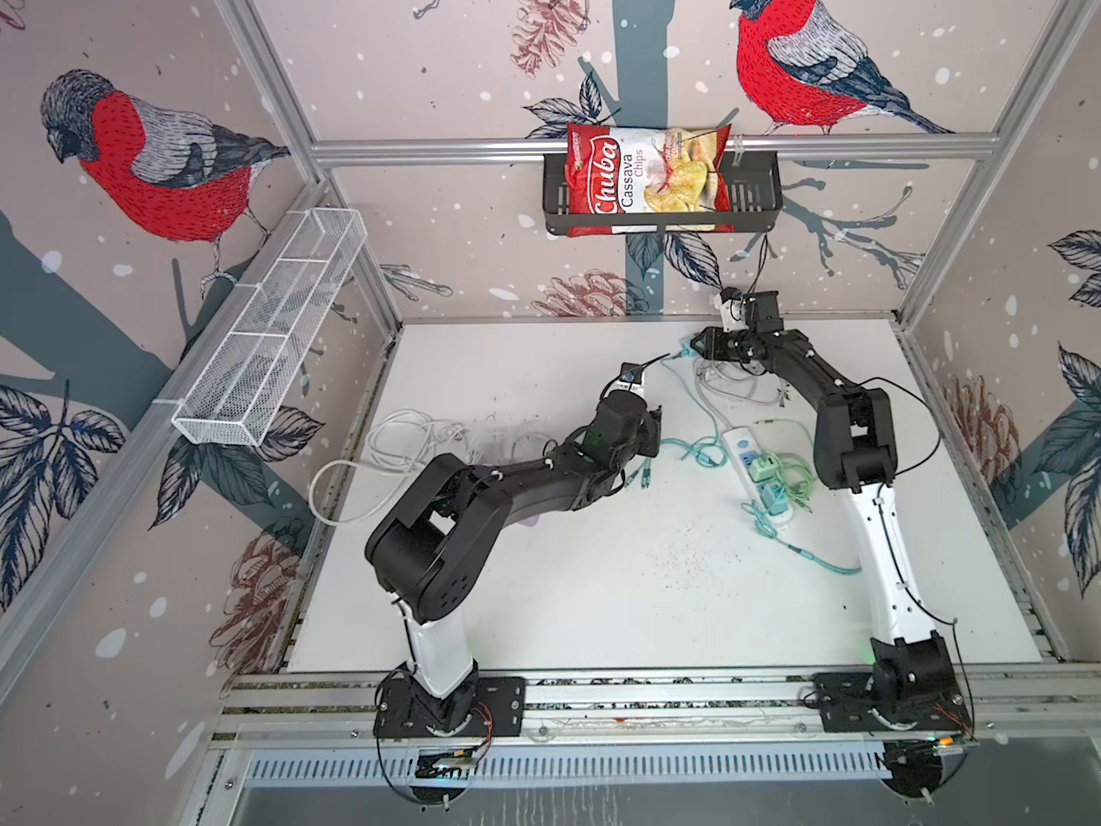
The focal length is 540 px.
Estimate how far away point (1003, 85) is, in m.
0.906
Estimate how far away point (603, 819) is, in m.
0.664
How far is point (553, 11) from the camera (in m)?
0.836
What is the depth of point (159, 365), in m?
0.676
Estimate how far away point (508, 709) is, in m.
0.736
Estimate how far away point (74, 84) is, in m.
0.577
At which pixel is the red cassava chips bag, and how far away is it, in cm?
(609, 168), 90.7 cm
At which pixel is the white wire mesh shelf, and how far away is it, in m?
(271, 324), 0.807 m
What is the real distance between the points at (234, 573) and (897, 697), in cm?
91.4
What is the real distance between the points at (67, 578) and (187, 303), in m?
0.356
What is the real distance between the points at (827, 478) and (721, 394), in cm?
39.0
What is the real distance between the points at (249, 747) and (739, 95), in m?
1.218
